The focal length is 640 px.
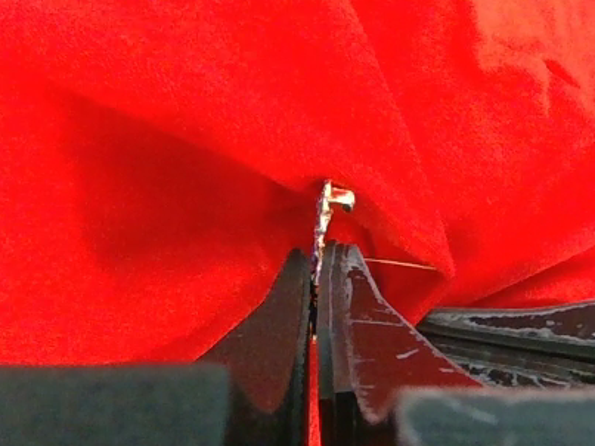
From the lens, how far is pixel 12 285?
13.4cm

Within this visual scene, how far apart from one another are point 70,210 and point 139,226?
0.015 metres

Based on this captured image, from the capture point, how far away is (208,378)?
0.035 m

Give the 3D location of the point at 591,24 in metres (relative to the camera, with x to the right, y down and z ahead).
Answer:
(0.096, -0.065, 0.199)

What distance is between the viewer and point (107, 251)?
14.1 centimetres

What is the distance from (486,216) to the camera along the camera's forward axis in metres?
0.182

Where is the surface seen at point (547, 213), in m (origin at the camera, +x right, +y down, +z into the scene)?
(0.076, -0.003, 0.191)

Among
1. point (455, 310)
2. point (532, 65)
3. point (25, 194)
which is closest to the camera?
point (25, 194)

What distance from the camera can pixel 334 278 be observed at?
0.402 feet

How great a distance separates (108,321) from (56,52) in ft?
0.190

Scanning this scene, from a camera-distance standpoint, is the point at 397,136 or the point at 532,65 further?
the point at 532,65

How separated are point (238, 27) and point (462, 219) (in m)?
0.083

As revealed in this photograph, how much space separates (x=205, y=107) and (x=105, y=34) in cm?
2.4

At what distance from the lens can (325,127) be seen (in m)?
0.144

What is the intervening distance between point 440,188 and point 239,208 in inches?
2.31

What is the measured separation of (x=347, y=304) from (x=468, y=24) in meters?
0.100

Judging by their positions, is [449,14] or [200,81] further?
[449,14]

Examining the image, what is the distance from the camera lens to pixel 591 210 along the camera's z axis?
192 mm

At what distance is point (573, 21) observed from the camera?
0.196 metres

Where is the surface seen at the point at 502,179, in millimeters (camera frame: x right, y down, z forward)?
(60, -13, 184)

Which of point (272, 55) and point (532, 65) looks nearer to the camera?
point (272, 55)

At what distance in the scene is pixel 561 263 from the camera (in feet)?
0.637

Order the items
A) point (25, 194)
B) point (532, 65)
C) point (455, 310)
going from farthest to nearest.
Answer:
point (532, 65)
point (455, 310)
point (25, 194)
